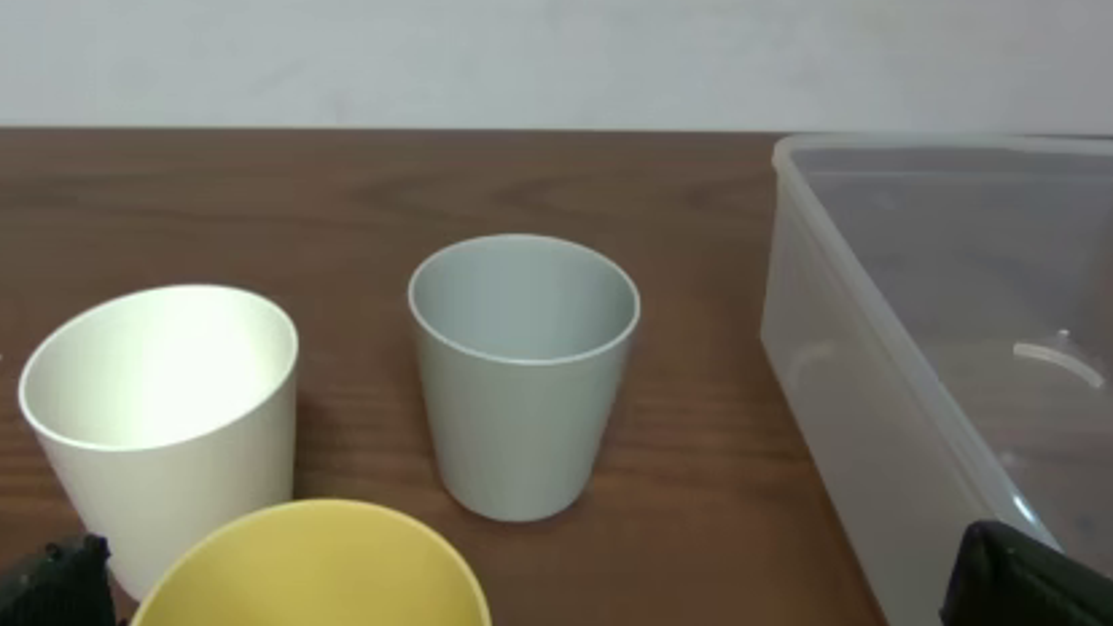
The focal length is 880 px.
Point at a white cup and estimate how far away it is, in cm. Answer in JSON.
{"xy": [159, 382], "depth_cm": 29.3}
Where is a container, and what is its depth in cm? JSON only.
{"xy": [1060, 329], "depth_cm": 41.9}
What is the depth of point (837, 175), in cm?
37.1
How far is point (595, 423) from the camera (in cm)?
29.4
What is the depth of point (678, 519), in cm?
32.0
